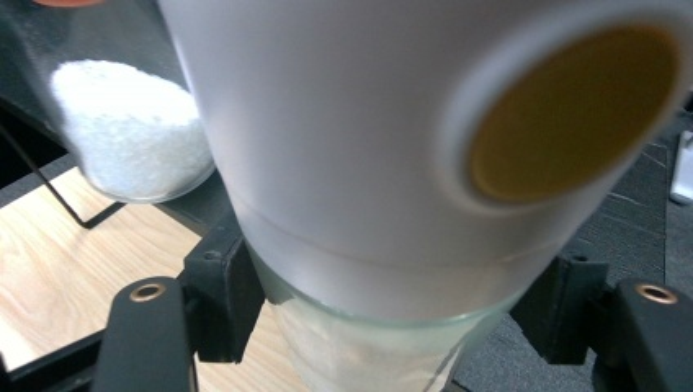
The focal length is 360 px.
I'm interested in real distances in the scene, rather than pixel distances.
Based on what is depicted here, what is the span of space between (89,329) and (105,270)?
68 millimetres

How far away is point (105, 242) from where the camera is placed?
42.2 cm

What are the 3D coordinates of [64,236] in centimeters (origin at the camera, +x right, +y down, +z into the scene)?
(-34.0, 4.9, 42.6)

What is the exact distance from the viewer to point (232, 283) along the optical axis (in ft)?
0.237

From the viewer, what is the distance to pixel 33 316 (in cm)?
36.0

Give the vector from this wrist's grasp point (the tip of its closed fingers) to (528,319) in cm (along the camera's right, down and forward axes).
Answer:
(3.4, 2.3, -2.9)

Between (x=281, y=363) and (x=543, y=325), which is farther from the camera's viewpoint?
(x=281, y=363)

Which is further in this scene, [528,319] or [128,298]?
[528,319]

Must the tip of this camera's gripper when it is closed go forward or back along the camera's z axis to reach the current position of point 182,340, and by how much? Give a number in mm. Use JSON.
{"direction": "back", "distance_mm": 58}

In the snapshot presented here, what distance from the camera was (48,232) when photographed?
428 millimetres

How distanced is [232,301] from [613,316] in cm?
7.3

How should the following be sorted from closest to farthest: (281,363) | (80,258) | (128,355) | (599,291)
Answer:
(128,355) → (599,291) → (281,363) → (80,258)

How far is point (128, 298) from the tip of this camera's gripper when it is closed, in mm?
70

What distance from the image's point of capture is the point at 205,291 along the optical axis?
7.1 centimetres

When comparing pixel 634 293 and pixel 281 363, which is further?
pixel 281 363

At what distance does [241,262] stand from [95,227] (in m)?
0.461

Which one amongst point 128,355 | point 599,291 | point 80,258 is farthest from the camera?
point 80,258

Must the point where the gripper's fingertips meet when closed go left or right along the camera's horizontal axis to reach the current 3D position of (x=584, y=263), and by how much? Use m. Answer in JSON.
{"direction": "right", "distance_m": 0.039}

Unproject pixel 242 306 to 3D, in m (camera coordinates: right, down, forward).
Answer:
(-0.022, 0.024, 0.077)

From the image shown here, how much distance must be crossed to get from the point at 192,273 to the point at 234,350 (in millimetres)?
19

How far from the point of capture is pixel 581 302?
0.073m

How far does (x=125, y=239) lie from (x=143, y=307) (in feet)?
1.420

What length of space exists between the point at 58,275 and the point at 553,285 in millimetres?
486

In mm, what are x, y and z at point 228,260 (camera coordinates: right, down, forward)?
(-24, 13, 71)

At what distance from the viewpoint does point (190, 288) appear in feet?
0.233

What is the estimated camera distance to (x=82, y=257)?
407 millimetres

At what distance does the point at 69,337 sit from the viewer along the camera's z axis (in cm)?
34.6
